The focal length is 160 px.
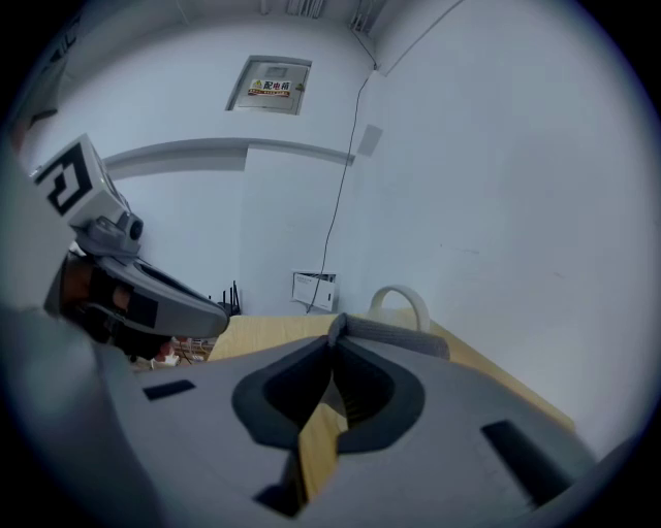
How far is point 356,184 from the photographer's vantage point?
36.83 inches

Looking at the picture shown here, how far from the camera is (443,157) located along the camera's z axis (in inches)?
15.67

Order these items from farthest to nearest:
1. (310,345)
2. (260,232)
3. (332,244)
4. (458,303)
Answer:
(332,244) → (260,232) → (458,303) → (310,345)

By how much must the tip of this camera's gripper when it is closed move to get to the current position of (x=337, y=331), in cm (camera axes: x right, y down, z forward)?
(1.1, -0.3, -0.3)

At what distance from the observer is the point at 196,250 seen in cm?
87.0

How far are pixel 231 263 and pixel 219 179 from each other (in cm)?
56.7

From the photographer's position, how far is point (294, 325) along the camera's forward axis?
14.79 inches

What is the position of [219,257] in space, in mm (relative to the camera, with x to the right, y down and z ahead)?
(-766, -24, 923)

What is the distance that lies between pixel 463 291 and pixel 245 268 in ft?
3.529

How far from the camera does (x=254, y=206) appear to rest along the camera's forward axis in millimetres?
846

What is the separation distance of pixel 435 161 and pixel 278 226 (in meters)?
0.850

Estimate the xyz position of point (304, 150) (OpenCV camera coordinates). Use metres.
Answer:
(-0.173, -0.684, 0.833)

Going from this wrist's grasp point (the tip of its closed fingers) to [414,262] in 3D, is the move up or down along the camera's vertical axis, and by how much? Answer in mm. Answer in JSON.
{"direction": "up", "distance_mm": 47}

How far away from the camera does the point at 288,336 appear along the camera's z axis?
32.8 cm

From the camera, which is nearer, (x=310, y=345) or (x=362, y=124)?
(x=310, y=345)

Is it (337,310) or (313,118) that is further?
(337,310)

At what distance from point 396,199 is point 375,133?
1.607ft

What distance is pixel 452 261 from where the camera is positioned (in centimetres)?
39.7

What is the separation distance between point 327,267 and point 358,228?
0.330 meters

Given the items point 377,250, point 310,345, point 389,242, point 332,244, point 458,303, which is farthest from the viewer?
point 332,244

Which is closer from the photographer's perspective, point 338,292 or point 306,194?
point 306,194

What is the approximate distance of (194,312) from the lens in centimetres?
8.5

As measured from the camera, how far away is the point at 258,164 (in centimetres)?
78.9

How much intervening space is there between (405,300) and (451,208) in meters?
0.382

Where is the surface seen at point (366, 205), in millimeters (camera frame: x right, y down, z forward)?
(209, -340, 917)

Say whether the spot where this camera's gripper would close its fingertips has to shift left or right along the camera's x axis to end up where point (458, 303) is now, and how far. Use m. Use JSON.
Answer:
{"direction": "right", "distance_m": 0.371}

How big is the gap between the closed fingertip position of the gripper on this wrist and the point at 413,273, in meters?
0.549
